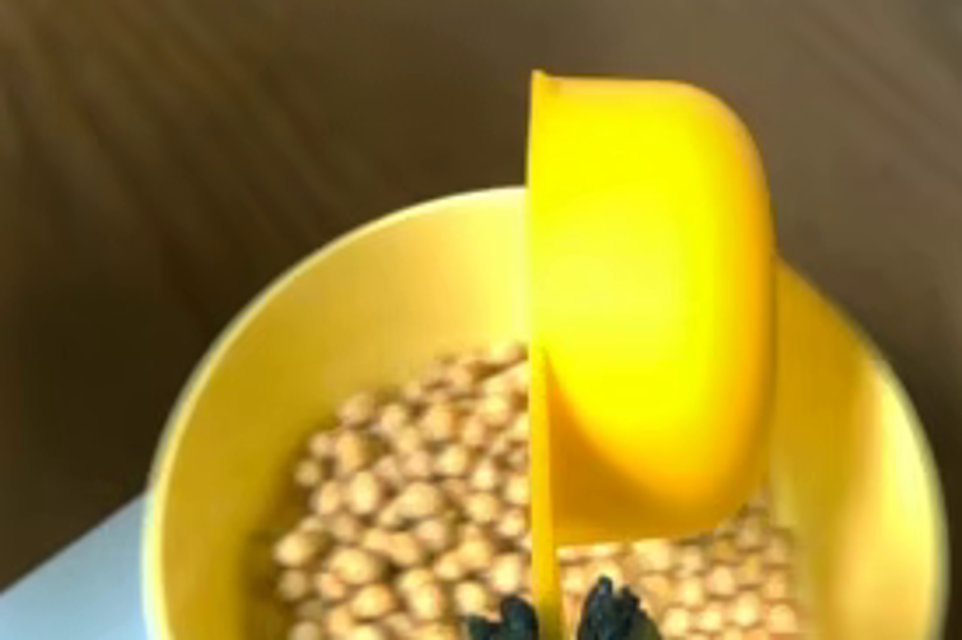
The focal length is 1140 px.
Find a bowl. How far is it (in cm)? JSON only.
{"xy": [897, 494], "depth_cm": 17.6}
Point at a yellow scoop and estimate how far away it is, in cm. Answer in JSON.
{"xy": [645, 337], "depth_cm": 11.7}
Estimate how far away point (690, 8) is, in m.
0.350
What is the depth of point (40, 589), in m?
0.225
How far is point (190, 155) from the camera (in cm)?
31.5
